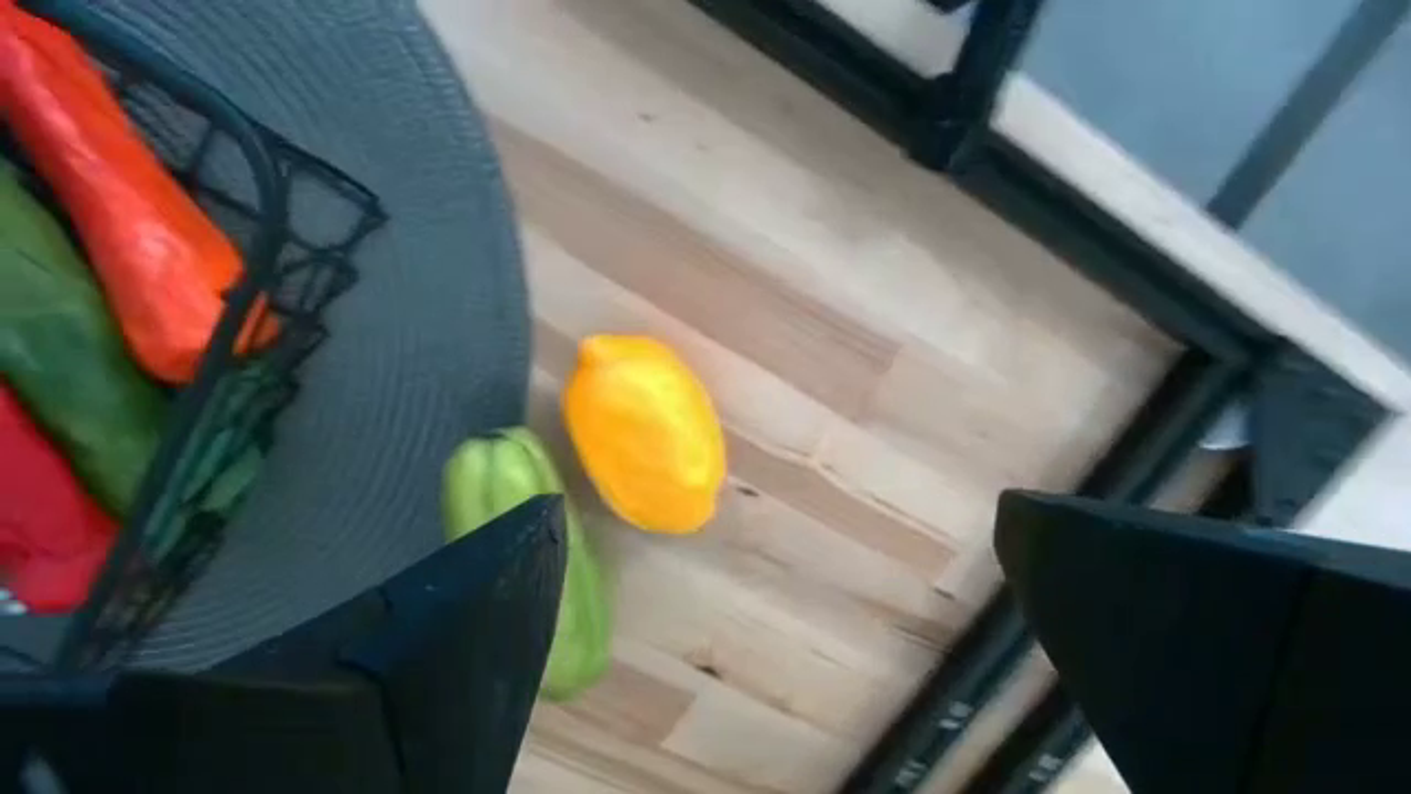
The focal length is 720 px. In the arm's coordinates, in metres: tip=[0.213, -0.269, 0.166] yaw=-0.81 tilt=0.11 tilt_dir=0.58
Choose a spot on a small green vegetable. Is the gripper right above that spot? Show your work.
Small green vegetable: pixel (501, 473)
Where the gripper would land: (734, 331)
Offset right in the picture ≈ -0.080 m
Offset up in the picture ≈ -0.041 m
Picture right, in the arm's axes = (cos(yaw), sin(yaw)) = (cos(-0.81), sin(-0.81)) = (0.689, -0.724)
Picture up, in the arm's axes = (-sin(yaw), cos(yaw)) = (0.724, 0.689)
Move = offset right * picture right + offset up * picture up = -0.080 * (0.689, -0.724) + (-0.041) * (0.724, 0.689) = (-0.085, 0.030) m
New position = tip + move = (0.213, -0.269) + (-0.085, 0.030) = (0.128, -0.239) m
Length of the move = sqrt((-0.085)^2 + 0.030^2) = 0.090 m
Lined up (within 0.02 m)? 0.090 >= 0.02, so no
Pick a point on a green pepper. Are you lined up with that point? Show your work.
Green pepper: pixel (91, 398)
Where the gripper would land: (734, 331)
Offset right in the picture ≈ -0.207 m
Offset up in the picture ≈ -0.013 m
Picture right, in the arm's axes = (cos(yaw), sin(yaw)) = (cos(-0.81), sin(-0.81)) = (0.689, -0.724)
Picture up, in the arm's axes = (-sin(yaw), cos(yaw)) = (0.724, 0.689)
Move = offset right * picture right + offset up * picture up = -0.207 * (0.689, -0.724) + (-0.013) * (0.724, 0.689) = (-0.152, 0.141) m
New position = tip + move = (0.213, -0.269) + (-0.152, 0.141) = (0.061, -0.128) m
Length of the move = sqrt((-0.152)^2 + 0.141^2) = 0.207 m
Lined up (within 0.02 m)? 0.207 >= 0.02, so no
